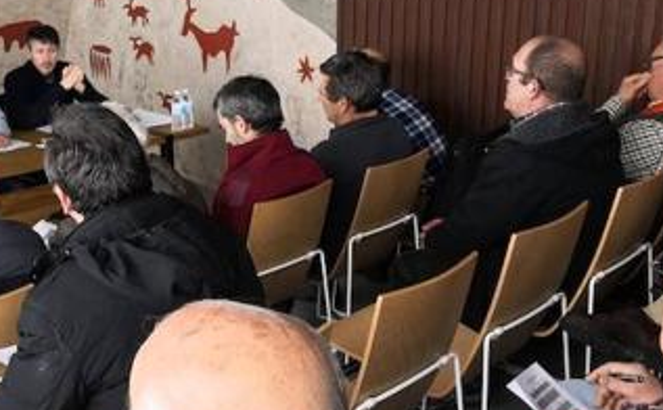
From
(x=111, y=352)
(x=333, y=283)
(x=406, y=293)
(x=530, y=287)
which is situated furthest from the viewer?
(x=333, y=283)

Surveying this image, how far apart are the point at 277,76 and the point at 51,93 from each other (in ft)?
4.34

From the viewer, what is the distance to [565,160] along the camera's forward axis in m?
2.97

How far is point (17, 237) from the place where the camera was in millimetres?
2323

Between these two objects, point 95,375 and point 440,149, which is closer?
point 95,375

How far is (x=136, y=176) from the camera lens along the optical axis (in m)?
2.03

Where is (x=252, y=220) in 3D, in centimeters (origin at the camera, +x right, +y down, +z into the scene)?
(-26, 5, 294)

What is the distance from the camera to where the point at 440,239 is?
3103 millimetres

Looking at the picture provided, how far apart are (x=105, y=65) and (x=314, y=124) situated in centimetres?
204

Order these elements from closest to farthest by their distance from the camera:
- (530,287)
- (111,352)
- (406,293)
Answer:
(111,352) < (406,293) < (530,287)

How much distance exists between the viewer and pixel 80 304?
1752 mm

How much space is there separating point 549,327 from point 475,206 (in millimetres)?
460

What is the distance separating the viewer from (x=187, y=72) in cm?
574

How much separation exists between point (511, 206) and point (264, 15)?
2644 millimetres

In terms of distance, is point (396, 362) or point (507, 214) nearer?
point (396, 362)

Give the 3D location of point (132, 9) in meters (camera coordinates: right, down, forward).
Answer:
(-1.35, -1.33, 5.96)

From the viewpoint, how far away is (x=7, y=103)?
182 inches

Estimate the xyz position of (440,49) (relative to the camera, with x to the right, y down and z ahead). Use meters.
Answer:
(0.53, -0.78, 4.56)

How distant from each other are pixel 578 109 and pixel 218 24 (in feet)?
9.52

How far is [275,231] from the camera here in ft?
10.0

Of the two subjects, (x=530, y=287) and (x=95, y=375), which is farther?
(x=530, y=287)

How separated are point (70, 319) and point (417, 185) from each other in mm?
2136

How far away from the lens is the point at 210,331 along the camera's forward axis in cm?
98
